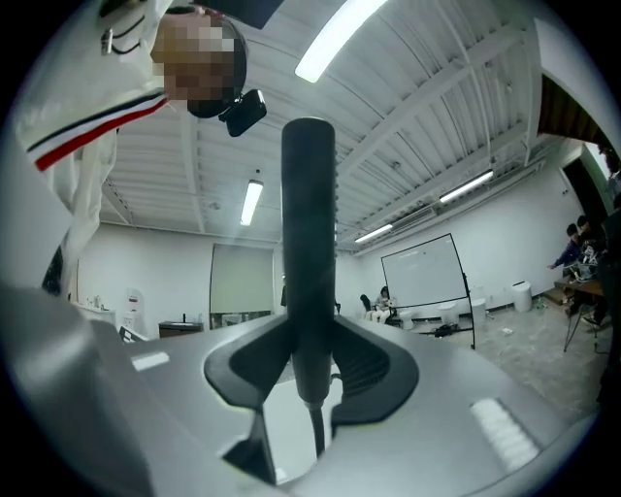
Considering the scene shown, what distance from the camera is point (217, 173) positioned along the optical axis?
65.63 inches

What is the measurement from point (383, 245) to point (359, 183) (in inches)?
101.83

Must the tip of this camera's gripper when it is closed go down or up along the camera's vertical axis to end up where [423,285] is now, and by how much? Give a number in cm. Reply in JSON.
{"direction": "down", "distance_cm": 52.8}

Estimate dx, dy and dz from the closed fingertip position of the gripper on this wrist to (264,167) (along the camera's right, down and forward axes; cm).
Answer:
(-65.7, -109.1, 163.9)

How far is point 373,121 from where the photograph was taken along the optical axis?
49.62 inches

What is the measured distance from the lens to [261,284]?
343.3 centimetres

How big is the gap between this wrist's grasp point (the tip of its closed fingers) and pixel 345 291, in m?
4.71

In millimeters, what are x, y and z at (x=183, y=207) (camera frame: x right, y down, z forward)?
(-2439, -717, 2141)

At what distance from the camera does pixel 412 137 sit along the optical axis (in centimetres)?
139.9

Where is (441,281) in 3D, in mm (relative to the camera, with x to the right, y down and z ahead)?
(1720, 496, 1586)

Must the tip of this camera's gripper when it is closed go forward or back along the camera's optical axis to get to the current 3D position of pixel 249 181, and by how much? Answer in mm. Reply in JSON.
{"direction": "forward", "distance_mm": 1462}

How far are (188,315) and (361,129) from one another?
429.9cm

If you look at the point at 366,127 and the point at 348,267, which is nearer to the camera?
the point at 366,127

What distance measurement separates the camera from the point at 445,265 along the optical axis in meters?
1.56

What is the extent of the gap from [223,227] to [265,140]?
7.846 feet

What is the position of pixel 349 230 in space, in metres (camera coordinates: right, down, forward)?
(0.951, -0.406, 3.850)

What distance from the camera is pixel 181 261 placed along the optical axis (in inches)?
100.07

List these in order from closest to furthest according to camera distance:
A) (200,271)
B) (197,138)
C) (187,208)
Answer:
(197,138), (187,208), (200,271)

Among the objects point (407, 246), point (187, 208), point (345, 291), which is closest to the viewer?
point (187, 208)

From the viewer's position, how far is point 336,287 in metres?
4.37

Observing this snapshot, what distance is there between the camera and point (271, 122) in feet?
3.93

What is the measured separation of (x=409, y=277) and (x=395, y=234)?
222.0cm

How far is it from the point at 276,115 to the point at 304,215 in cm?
169.6

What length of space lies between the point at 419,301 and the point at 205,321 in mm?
3975

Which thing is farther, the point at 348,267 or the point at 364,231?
the point at 348,267

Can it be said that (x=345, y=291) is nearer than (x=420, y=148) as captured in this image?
No

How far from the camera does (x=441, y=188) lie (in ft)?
7.69
